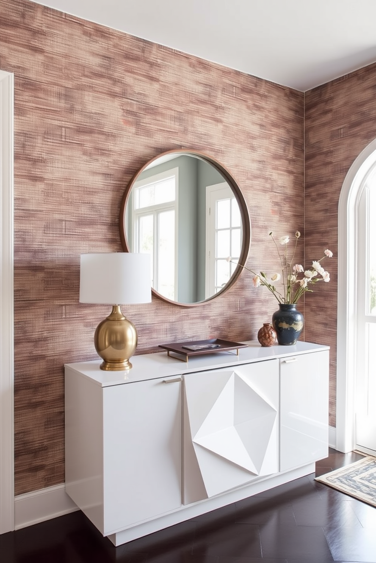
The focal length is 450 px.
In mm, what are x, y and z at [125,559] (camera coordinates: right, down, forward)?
(-276, 1225, 1982)

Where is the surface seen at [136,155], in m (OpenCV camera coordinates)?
(-0.30, -0.73, 2.61)

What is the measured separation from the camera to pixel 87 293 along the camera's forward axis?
7.04 ft

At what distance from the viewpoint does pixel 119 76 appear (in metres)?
2.54

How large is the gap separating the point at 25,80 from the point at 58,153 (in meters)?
0.37

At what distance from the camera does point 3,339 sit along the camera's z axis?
218 centimetres

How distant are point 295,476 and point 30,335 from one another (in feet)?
5.84

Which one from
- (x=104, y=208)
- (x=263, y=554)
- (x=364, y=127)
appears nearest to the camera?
(x=263, y=554)

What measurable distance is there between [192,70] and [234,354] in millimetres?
1786

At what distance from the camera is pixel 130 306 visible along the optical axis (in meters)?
2.59

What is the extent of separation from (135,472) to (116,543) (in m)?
0.34

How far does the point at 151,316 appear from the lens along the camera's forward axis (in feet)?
8.77

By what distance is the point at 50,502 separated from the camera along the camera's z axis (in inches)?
91.7

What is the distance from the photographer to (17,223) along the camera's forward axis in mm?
2227

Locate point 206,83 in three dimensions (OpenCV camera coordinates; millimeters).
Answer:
(116, -1274, 2896)

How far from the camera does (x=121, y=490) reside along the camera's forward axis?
6.66 ft

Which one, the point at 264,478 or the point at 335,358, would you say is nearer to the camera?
the point at 264,478

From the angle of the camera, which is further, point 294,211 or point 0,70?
point 294,211

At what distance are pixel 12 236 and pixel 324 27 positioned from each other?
2.04m

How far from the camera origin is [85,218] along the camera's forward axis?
2439 mm

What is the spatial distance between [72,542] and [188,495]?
58 cm

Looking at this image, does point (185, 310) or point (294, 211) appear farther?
point (294, 211)

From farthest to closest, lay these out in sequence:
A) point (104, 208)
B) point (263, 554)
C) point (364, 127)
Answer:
point (364, 127)
point (104, 208)
point (263, 554)
